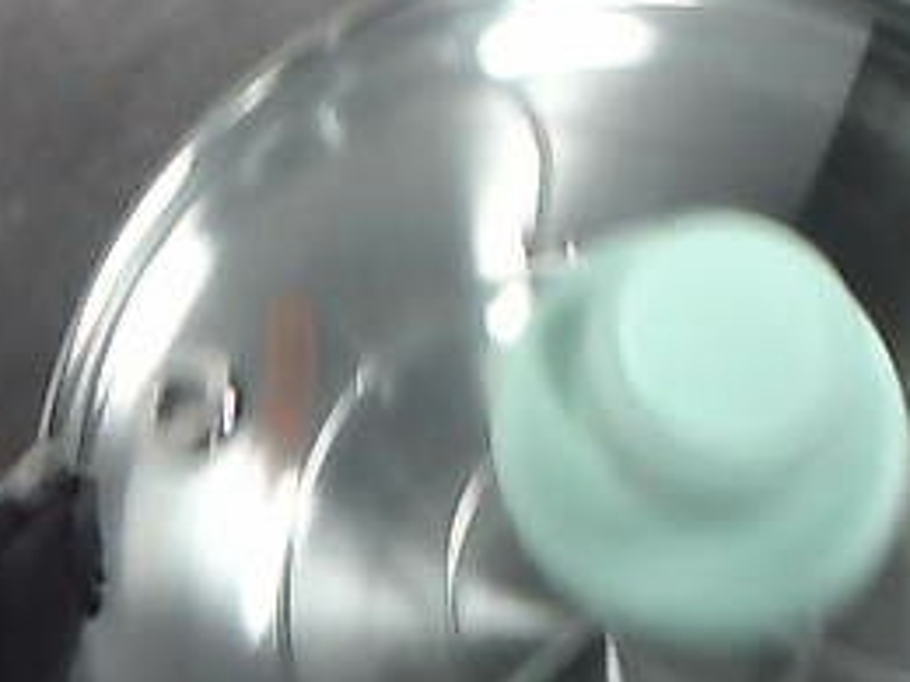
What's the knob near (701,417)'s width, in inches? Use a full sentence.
A grasp on the knob near (701,417) requires a jaw opening of about 1.8 in.

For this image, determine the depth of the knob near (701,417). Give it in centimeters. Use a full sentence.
The estimated depth of the knob near (701,417) from the camera is 16.4 cm.

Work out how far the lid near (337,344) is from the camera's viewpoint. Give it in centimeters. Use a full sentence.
The lid near (337,344) lies at roughly 22.4 cm from the camera.

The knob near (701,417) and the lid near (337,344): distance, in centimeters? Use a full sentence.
A straight line from the knob near (701,417) to the lid near (337,344) would be 7.7 cm long.

